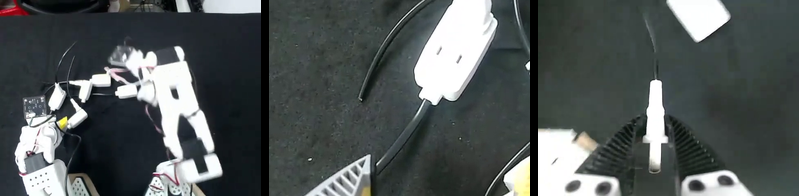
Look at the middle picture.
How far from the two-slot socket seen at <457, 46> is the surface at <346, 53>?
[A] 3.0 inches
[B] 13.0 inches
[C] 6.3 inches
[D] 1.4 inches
A
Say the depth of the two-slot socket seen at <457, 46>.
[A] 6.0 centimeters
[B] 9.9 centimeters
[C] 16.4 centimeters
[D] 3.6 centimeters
C
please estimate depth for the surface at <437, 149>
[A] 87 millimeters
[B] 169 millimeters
B
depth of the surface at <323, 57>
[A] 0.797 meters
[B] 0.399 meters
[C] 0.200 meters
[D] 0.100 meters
C
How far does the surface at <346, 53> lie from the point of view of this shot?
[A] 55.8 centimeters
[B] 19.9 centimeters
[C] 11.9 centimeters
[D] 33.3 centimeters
B
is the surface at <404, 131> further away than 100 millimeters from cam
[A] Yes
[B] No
A
